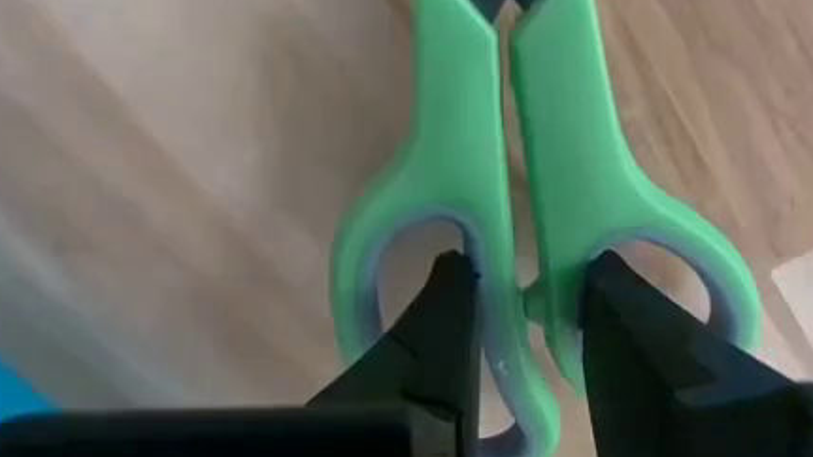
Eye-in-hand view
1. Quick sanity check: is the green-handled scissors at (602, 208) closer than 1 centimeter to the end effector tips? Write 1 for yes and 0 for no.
0
